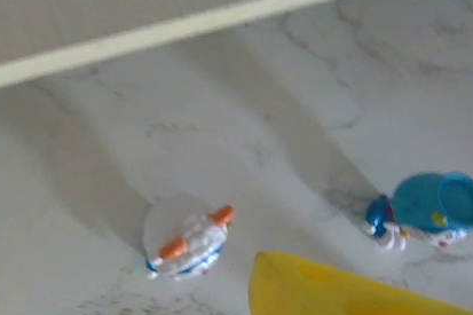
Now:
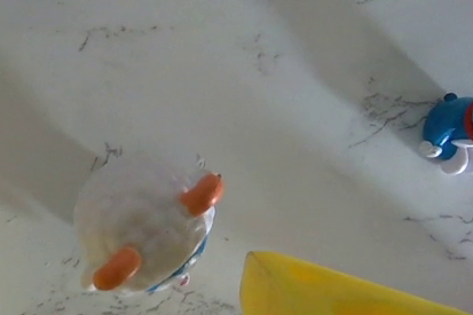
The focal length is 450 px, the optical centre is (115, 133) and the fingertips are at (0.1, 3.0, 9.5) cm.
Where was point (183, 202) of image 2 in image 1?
[211, 217]
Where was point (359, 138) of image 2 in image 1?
[322, 216]
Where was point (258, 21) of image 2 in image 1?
[259, 132]
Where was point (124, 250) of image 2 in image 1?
[177, 238]
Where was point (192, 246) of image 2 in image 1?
[215, 245]
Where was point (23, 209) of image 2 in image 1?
[99, 231]
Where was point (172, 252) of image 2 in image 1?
[204, 245]
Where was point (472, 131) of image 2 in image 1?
[393, 217]
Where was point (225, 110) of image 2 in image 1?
[234, 185]
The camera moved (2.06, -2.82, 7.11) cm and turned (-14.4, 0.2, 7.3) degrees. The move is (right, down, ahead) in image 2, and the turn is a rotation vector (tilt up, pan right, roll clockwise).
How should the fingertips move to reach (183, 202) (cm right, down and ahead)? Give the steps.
In image 1: (211, 217)
Lens distortion: small
With the camera's turn undone = (211, 217) rotated by (14.4, -0.2, -7.3) degrees = (211, 91)
Disparity in y = 91 - 202 = -111 px
Pixels from centre = 91 - 133 = -42 px
Depth = (focal length · move down - pixels from centre · move ahead) / disparity = (450 · (-2.82) - (-42) · 7.11) / (-111) = (-1269 - (-298.62)) / (-111) = -970.38 / (-111) = 8.7 cm
Right of the camera = (x - centre x) · depth / focal length = (183 - 115) · 8.7 / 450 = 1.3 cm
Down from the camera = (y - centre y) · depth / focal length = (202 - 133) · 8.7 / 450 = 1.3 cm
Offset = (right, down, depth) - fingertips = (1.3, 1.3, 8.7) - (0.1, 3.0, 9.5) = (1.2, -1.7, -0.8) cm
Is that point where the fingertips would close? maybe
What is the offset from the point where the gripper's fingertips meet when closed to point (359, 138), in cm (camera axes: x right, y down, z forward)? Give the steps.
In image 1: (322, 216)
Lens distortion: small
With the camera's turn undone = (322, 216) rotated by (14.4, -0.2, -7.3) degrees = (320, 76)
Disparity in y = 76 - 138 = -62 px
Pixels from centre = 76 - 133 = -57 px
Depth = (focal length · move down - pixels from centre · move ahead) / disparity = (450 · (-2.82) - (-57) · 7.11) / (-62) = (-1269 - (-405.27)) / (-62) = -863.73 / (-62) = 13.9 cm
Right of the camera = (x - centre x) · depth / focal length = (359 - 115) · 13.9 / 450 = 7.5 cm
Down from the camera = (y - centre y) · depth / focal length = (138 - 133) · 13.9 / 450 = 0.2 cm
Offset = (right, down, depth) - fingertips = (7.5, 0.2, 13.9) - (0.1, 3.0, 9.5) = (7.4, -2.8, 4.4) cm
Is that point where the fingertips would close? no
